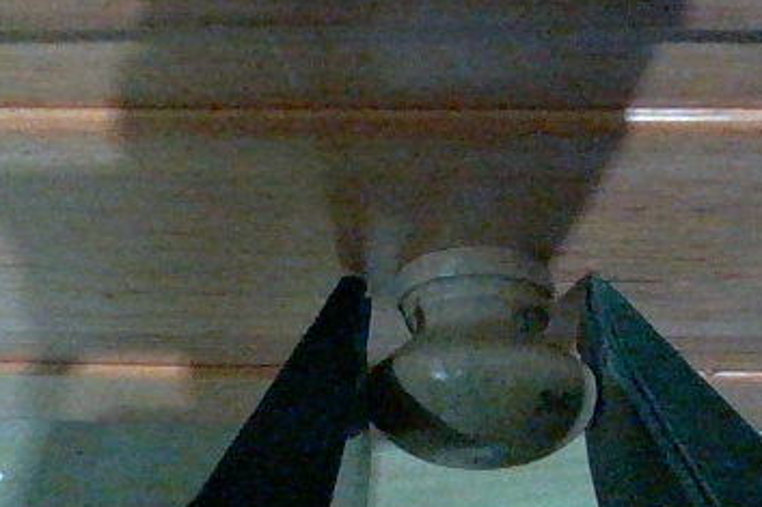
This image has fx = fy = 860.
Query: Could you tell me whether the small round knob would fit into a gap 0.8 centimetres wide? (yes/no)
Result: no
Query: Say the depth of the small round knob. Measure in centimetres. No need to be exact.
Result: Somewhere near 8 centimetres.
